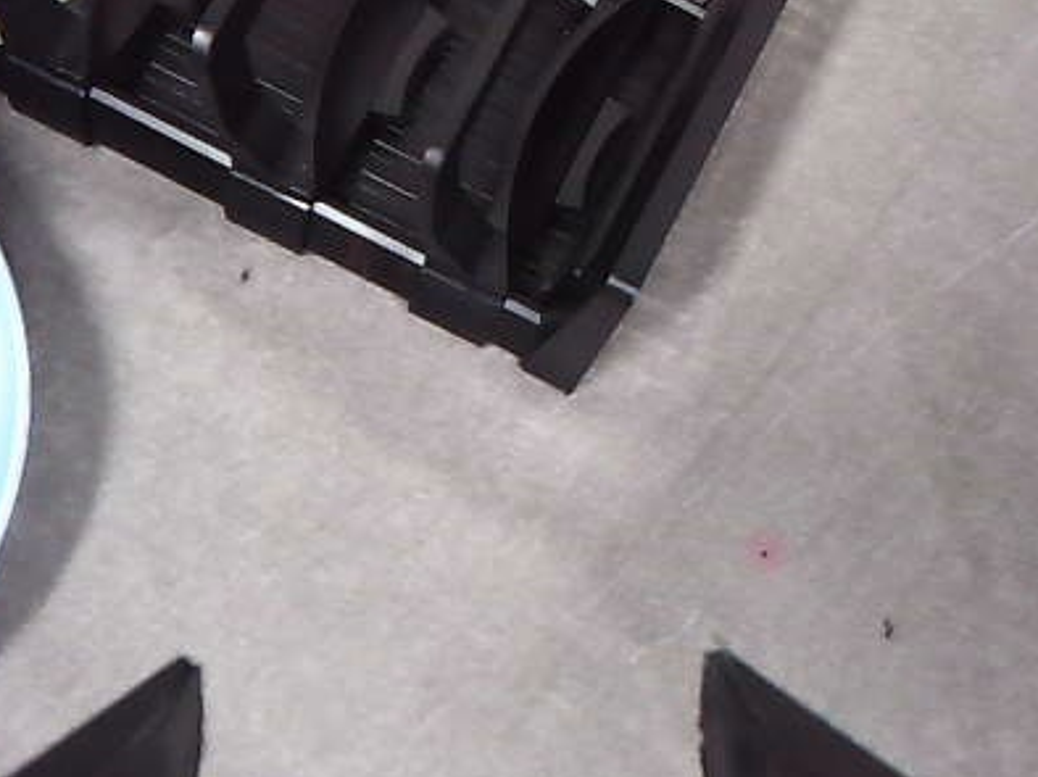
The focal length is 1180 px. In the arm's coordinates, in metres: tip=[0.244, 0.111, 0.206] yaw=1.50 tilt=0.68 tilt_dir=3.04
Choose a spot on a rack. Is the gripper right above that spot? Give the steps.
Rack: at (501, 148)
Going straight down, the gripper lands at: (427, 750)
Gap right in the picture ~ 0.016 m
Gap up in the picture ~ 0.157 m
Picture right, in the arm's axes = (cos(yaw), sin(yaw)) = (cos(1.50), sin(1.50)) = (0.071, 0.997)
Picture up, in the arm's axes = (-sin(yaw), cos(yaw)) = (-0.997, 0.071)
Move = gap right * picture right + gap up * picture up = 0.016 * (0.071, 0.997) + 0.157 * (-0.997, 0.071) = (-0.155, 0.027) m
New position = tip + move = (0.244, 0.111) + (-0.155, 0.027) = (0.089, 0.138) m
Distance to move = sqrt((-0.155)**2 + 0.027**2) = 0.157 m
Lined up (within 0.02 m)? 0.157 >= 0.02, so no
